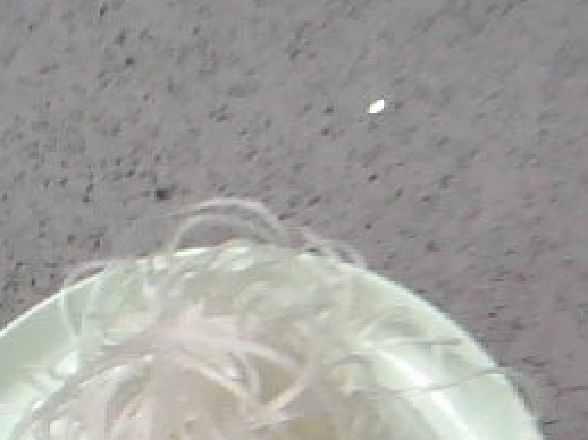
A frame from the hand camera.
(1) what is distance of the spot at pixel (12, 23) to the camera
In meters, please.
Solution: 0.404 m.
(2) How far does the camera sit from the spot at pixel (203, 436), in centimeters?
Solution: 25.0 cm.
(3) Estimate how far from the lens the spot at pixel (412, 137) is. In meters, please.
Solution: 0.380 m.
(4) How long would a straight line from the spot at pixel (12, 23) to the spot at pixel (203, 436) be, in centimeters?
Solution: 20.9 cm.
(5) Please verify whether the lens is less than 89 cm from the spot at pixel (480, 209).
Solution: Yep.
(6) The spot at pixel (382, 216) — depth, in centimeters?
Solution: 36.2 cm.
